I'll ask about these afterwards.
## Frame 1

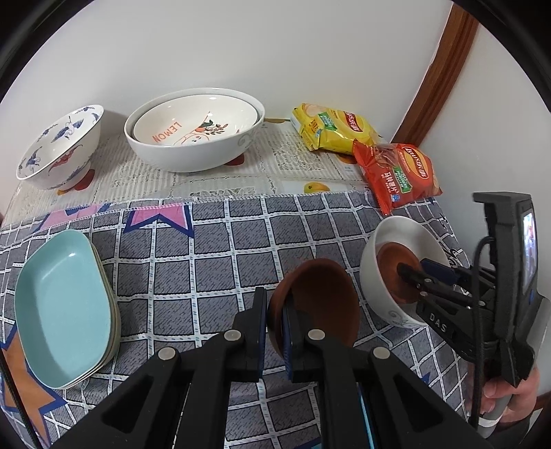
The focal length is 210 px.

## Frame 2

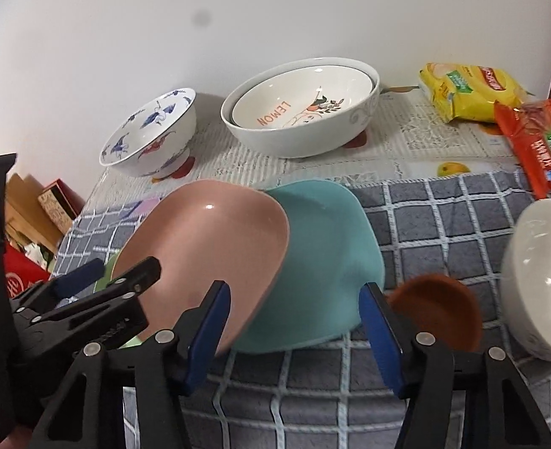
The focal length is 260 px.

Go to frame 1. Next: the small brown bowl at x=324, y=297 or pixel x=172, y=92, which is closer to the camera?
the small brown bowl at x=324, y=297
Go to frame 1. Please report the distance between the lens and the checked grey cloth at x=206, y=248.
20.7 cm
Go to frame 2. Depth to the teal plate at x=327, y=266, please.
20.8 cm
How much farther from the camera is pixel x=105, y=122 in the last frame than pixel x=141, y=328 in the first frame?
29.7 cm
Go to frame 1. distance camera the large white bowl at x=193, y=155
20.4 cm
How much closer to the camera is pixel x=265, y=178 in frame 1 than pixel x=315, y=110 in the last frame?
6.9 cm
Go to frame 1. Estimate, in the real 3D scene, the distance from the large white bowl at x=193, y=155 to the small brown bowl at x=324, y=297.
18.9 cm
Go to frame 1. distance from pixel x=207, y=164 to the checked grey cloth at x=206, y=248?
10.0 cm
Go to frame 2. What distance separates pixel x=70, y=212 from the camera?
62.2 cm
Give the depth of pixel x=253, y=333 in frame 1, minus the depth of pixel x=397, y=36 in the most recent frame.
-20.7 cm
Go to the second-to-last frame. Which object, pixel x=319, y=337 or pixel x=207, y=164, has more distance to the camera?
pixel x=207, y=164
